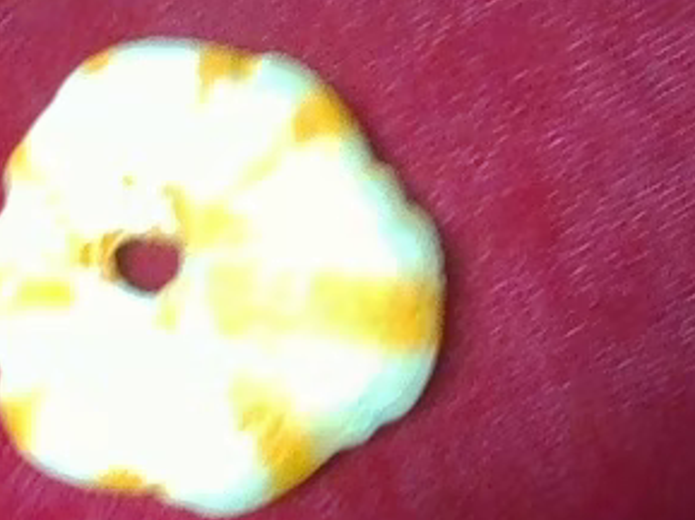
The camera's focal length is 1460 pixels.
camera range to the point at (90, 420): 32.7 cm
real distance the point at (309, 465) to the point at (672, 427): 10.5 cm
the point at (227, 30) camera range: 36.9 cm
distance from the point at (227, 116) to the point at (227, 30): 4.7 cm
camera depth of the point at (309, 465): 33.7 cm
